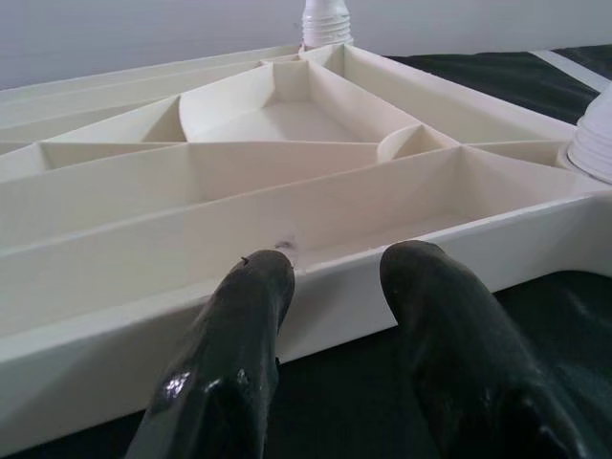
The camera is separated from the spot at (352, 362) by 115 mm.
In this image, the depth of the spot at (283, 316) is roughly 87 mm.
Going straight from the spot at (14, 157) to the spot at (491, 160) covers 218 mm.
